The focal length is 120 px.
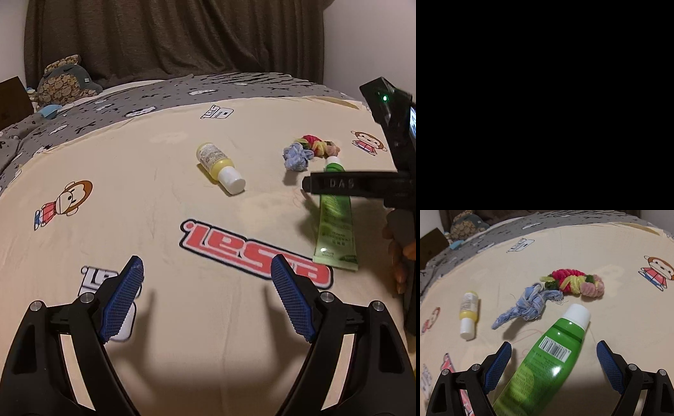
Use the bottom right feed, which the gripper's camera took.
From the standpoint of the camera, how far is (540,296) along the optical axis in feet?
0.459

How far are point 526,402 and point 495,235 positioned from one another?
2.430 ft

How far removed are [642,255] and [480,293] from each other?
34.5 centimetres

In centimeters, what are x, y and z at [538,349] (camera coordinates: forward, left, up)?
(10.5, 0.8, -3.3)

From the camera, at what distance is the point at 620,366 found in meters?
0.066

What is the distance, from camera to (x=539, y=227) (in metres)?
0.392

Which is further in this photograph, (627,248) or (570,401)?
(627,248)

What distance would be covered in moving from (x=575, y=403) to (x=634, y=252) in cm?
28.9

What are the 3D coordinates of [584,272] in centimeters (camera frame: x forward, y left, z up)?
(17.3, -5.9, 6.3)

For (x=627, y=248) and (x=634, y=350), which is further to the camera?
(x=627, y=248)

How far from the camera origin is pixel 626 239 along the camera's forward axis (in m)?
0.220

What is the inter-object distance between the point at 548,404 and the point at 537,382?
0.025 m

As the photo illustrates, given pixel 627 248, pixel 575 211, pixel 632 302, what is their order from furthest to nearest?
pixel 575 211 > pixel 627 248 > pixel 632 302

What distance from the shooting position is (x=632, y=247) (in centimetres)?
19.6

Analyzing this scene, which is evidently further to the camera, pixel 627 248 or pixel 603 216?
pixel 603 216

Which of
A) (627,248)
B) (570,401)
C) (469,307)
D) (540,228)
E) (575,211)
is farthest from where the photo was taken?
(575,211)

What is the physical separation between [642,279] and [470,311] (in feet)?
0.876

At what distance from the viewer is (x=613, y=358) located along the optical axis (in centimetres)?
7.6

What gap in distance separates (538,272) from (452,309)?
0.213m

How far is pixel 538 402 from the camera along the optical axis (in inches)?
3.32

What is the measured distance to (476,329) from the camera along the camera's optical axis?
0.517ft

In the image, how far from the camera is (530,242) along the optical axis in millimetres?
299

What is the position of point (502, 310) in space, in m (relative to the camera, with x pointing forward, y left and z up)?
(0.165, 0.064, 0.004)
